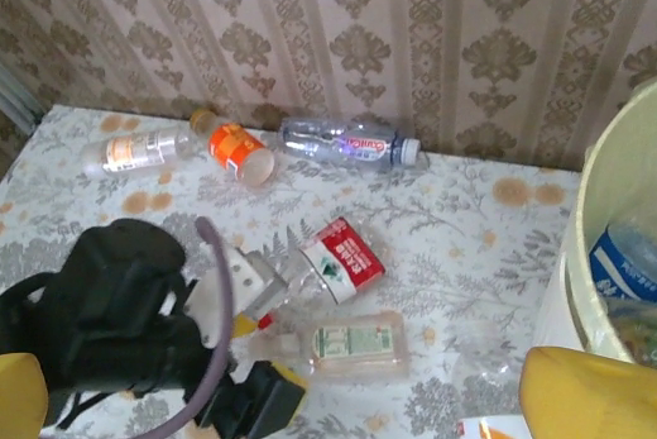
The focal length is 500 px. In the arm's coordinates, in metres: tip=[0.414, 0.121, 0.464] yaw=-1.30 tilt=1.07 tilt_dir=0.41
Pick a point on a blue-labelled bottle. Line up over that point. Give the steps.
Blue-labelled bottle: pixel (633, 262)
Where the gripper would land: below the image
Offset right in the image ≈ 0.195 m
Offset up in the image ≈ 0.131 m
Image right, in the arm's axes = (cos(yaw), sin(yaw)) = (cos(-1.30), sin(-1.30)) = (0.267, -0.964)
Image up, in the arm's axes = (-sin(yaw), cos(yaw)) = (0.964, 0.267)
Move = offset right × image right + offset up × image up = 0.195 × (0.267, -0.964) + 0.131 × (0.964, 0.267) = (0.178, -0.153) m
New position = tip + move = (0.414, 0.121) + (0.178, -0.153) = (0.592, -0.032) m
Length of the move = √(0.178² + (-0.153)²) = 0.235 m
Lined up already (within 0.02 m)? 0.235 ≥ 0.02, so no
